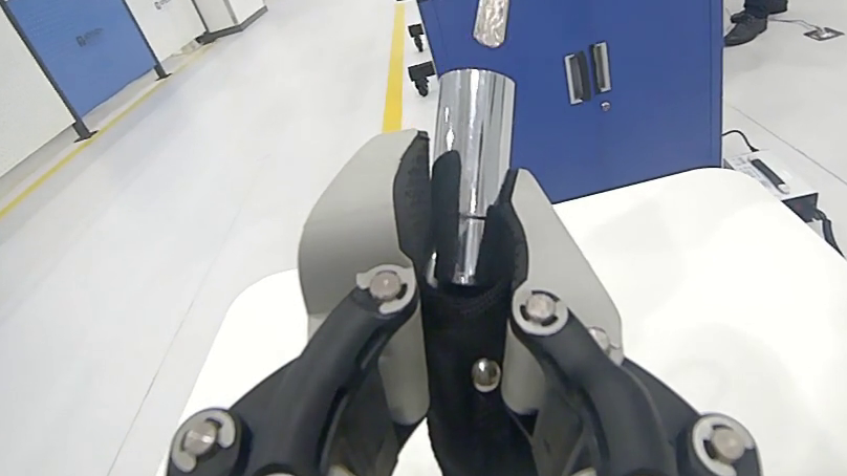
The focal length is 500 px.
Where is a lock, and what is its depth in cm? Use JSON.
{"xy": [475, 145], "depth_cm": 11.6}
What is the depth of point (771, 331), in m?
0.37
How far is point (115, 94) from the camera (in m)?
4.29
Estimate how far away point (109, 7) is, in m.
4.30
